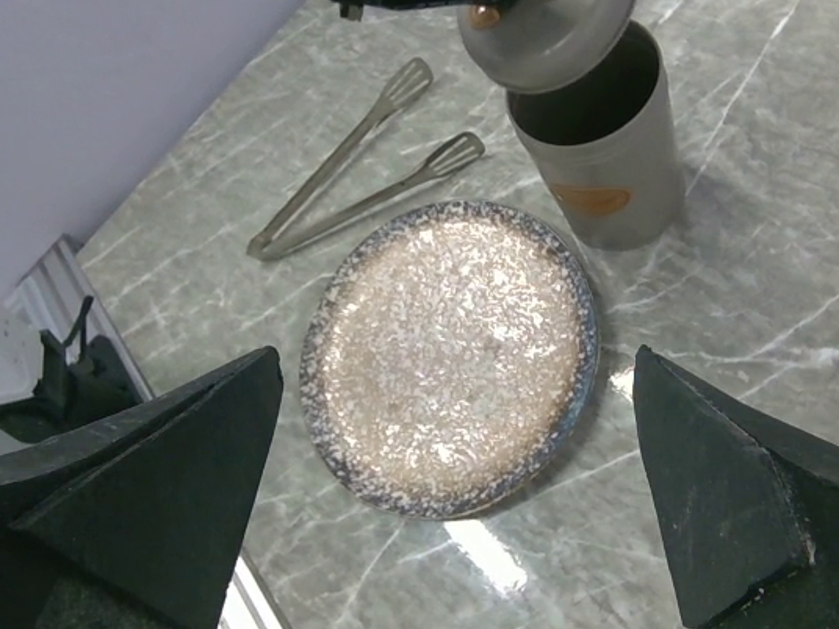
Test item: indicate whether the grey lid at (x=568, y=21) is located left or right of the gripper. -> right
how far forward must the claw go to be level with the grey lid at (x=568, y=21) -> 236 mm
